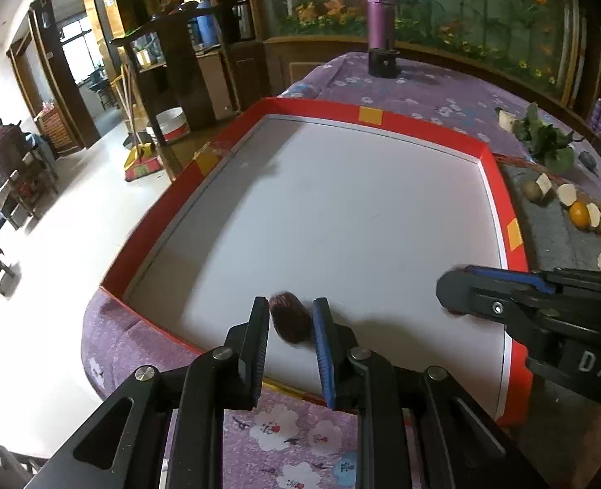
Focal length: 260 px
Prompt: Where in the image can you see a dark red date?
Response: <290, 317>

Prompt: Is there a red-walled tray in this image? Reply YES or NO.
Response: YES

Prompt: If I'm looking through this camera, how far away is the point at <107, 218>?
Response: 142.8 centimeters

